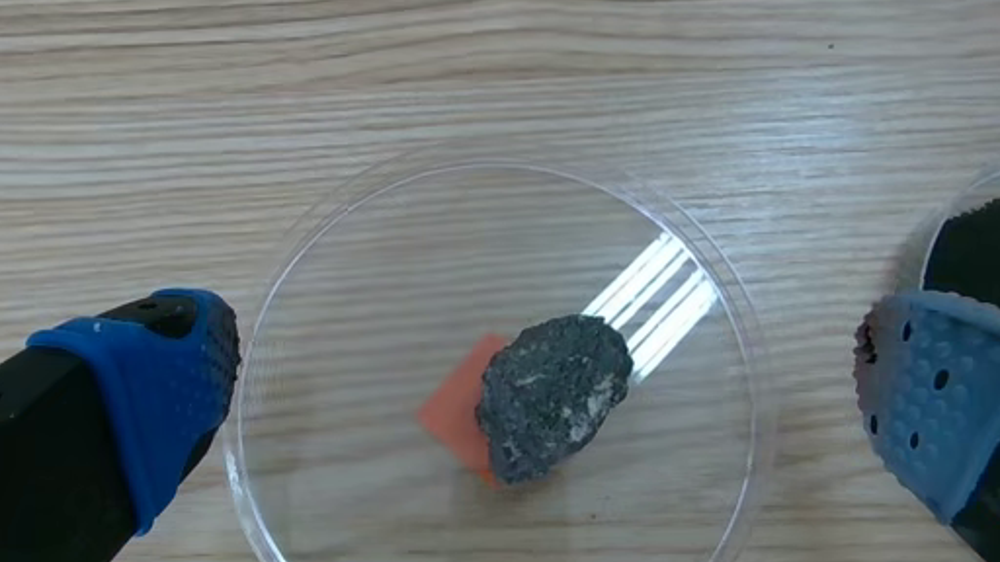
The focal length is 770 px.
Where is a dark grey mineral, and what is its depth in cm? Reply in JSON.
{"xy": [553, 387], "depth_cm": 12.7}
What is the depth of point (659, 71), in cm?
16.1
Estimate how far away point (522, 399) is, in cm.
12.7
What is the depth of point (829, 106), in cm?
15.8
